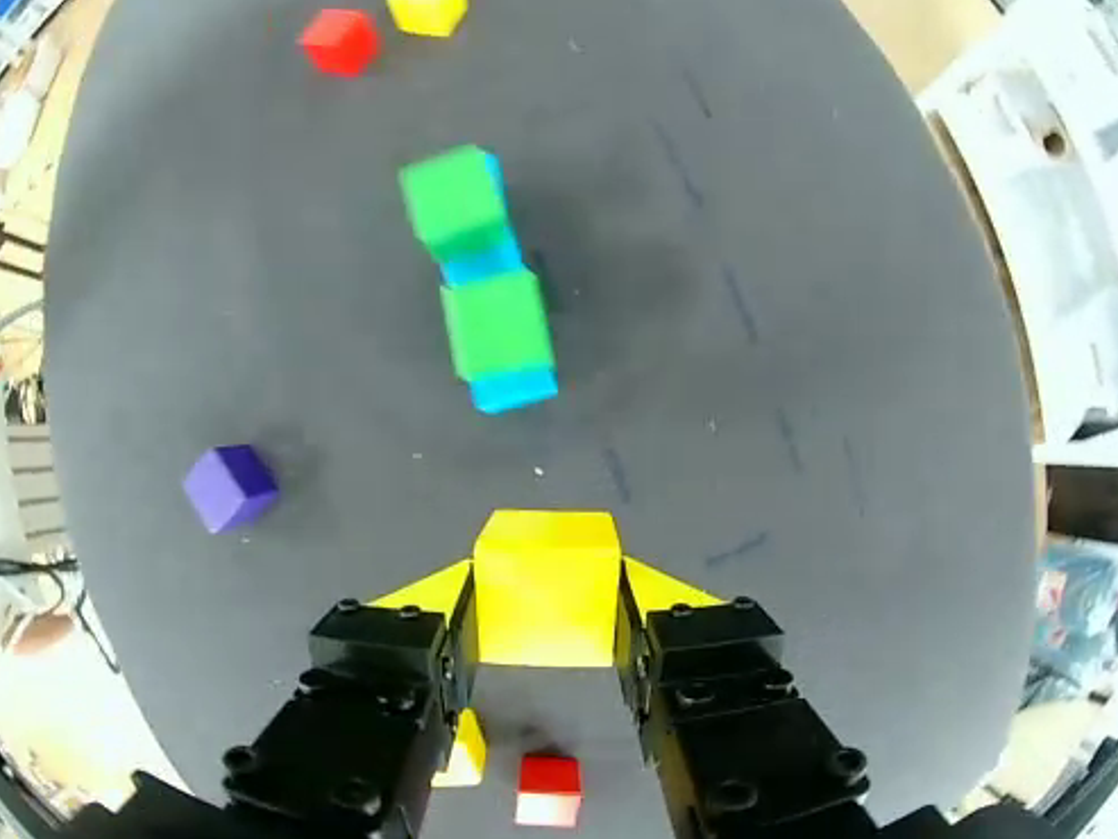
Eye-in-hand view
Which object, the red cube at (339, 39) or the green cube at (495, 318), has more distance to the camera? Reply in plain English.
The red cube is more distant.
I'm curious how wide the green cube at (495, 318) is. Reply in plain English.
31 mm, roughly.
